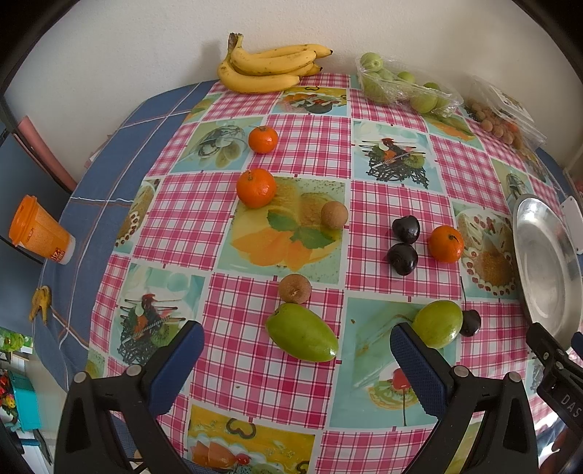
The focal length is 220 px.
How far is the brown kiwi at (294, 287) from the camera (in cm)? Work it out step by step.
True size ≈ 2.5 cm
Endpoints: (278, 286), (311, 290)
Size in pixels = sqrt((311 - 278)^2 + (290 - 286)^2) = 33 px
Distance from the camera = focal length * true size / size in pixels = 220 * 2.5 / 33 = 16.7 cm
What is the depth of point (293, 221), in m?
0.213
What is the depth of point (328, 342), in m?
0.146
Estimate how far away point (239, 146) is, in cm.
26.5
